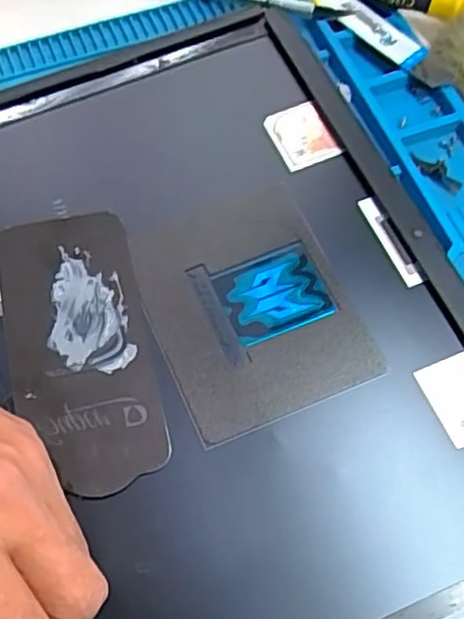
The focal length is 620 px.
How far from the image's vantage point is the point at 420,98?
404mm

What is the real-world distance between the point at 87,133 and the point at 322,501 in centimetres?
24.3

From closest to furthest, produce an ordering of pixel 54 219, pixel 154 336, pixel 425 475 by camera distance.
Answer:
pixel 425 475 < pixel 154 336 < pixel 54 219

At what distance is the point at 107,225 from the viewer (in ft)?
1.113

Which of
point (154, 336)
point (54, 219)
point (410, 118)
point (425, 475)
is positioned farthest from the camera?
point (410, 118)

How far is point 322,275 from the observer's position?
0.329 m

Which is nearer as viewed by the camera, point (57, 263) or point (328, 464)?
point (328, 464)

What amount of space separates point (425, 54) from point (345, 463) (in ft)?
0.858

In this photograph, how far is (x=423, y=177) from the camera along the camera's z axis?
0.375m

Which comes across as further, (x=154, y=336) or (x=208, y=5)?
(x=208, y=5)

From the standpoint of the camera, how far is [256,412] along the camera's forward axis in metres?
0.291

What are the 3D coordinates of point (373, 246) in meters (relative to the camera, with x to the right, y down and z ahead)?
(0.073, -0.030, 0.339)

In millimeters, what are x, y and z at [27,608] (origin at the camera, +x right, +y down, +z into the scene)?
(-71, 103, 198)

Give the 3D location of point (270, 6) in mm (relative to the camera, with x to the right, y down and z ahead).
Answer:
(21, -175, 413)

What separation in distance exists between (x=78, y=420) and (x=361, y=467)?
134 millimetres

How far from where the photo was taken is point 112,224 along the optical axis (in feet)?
1.113

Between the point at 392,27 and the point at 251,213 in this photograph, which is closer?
the point at 251,213

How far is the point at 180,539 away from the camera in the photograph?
0.264 meters

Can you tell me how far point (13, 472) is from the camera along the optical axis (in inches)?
8.05

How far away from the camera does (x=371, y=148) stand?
374 mm

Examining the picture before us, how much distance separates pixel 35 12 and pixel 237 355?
0.277 meters

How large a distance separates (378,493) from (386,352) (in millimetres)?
70

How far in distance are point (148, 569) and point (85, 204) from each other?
19.7 cm
